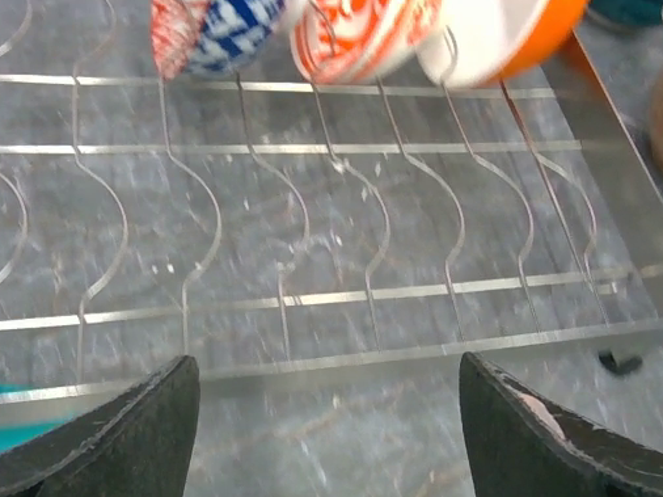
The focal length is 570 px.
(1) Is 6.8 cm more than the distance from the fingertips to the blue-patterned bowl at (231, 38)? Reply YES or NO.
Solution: NO
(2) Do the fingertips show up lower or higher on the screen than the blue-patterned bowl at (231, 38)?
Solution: lower
